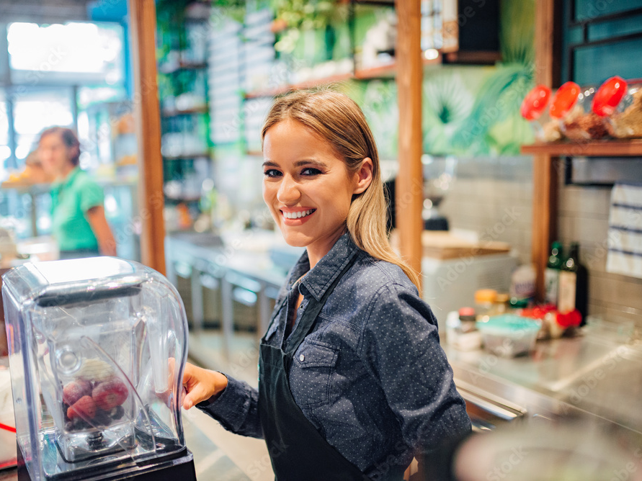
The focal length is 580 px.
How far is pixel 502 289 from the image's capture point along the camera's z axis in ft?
10.2

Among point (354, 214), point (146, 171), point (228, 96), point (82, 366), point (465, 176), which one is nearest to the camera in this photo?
point (82, 366)

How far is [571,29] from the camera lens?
2817 millimetres

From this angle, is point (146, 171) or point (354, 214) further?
point (146, 171)

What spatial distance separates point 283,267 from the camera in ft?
12.9

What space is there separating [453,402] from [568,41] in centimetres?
235

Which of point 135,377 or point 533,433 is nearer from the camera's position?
point 533,433

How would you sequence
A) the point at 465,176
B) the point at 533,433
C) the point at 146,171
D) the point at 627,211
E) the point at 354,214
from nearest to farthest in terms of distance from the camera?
the point at 533,433 → the point at 354,214 → the point at 146,171 → the point at 627,211 → the point at 465,176

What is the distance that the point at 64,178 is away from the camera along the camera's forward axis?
2.36 m

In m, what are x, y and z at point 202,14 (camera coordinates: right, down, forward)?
(-1.26, -2.42, 6.13)

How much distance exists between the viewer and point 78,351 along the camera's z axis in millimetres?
1022

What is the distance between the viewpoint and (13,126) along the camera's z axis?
221 cm

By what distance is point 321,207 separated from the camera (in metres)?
1.23

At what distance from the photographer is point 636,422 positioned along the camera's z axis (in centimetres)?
188

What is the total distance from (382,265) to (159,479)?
1.93ft

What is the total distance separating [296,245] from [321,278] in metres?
0.09

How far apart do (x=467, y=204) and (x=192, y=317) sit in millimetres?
2556

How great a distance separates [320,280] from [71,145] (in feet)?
4.82

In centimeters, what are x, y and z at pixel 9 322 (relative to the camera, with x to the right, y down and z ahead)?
(-64, 17, 117)

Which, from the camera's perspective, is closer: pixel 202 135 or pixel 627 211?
pixel 627 211

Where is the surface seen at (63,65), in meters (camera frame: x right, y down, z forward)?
(-1.09, -0.74, 2.42)

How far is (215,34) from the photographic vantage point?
6.12 metres

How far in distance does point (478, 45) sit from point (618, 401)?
6.34ft
